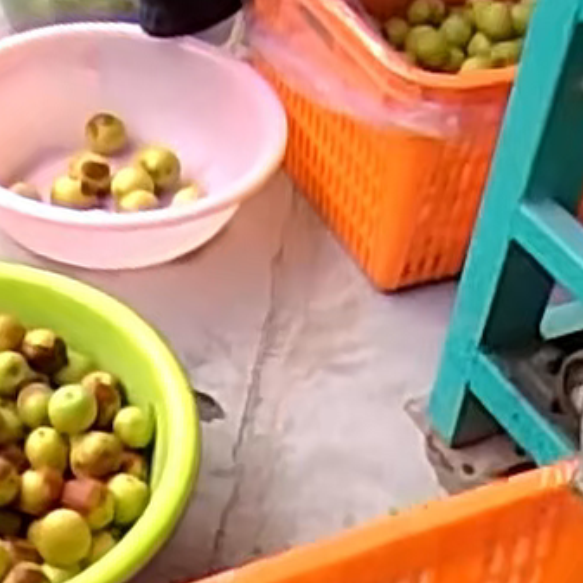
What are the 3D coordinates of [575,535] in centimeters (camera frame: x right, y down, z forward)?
(16.4, 14.2, 75.8)

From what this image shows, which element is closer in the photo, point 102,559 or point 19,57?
point 102,559

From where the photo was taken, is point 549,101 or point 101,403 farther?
point 101,403

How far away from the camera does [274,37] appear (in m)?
1.254

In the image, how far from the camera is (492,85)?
1.068 metres

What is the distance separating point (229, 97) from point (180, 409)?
1.534 ft

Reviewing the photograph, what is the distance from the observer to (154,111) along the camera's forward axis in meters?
1.333

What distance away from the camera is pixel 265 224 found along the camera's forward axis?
1.282m

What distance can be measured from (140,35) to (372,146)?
1.041ft

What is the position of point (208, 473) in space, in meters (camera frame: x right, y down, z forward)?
(-0.069, 0.150, 1.043)

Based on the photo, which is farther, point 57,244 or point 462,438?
point 57,244

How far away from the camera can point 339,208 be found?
4.095ft

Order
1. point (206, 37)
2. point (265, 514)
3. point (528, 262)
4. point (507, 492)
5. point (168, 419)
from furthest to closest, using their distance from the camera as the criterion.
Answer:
1. point (206, 37)
2. point (265, 514)
3. point (168, 419)
4. point (528, 262)
5. point (507, 492)

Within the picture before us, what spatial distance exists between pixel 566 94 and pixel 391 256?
18.77 inches

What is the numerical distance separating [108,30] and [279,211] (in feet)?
0.876

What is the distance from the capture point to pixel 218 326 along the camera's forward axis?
3.728 feet

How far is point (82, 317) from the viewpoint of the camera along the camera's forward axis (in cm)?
95.6

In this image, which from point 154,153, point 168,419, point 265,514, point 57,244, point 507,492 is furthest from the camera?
point 154,153

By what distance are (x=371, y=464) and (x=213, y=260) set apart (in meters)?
0.275

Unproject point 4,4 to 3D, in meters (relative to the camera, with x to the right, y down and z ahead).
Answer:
(-0.337, -0.338, 1.469)

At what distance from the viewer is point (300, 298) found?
1192 mm

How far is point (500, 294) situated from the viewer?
856mm

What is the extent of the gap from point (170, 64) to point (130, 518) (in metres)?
0.601
